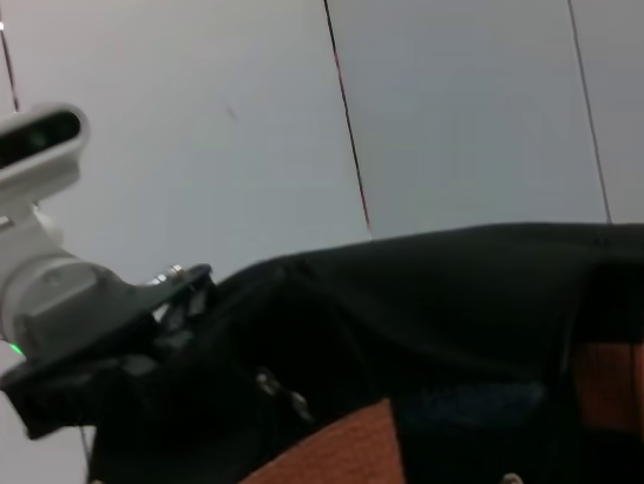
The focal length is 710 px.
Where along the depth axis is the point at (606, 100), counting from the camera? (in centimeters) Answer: 62.3 centimeters
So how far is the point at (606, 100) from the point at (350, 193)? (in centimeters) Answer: 41.3 centimeters
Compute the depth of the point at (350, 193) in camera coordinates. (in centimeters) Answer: 97.4 centimeters
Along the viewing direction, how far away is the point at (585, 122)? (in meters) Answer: 0.645 meters
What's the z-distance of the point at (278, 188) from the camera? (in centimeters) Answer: 92.8 centimeters
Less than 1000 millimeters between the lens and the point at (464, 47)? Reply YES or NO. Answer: YES
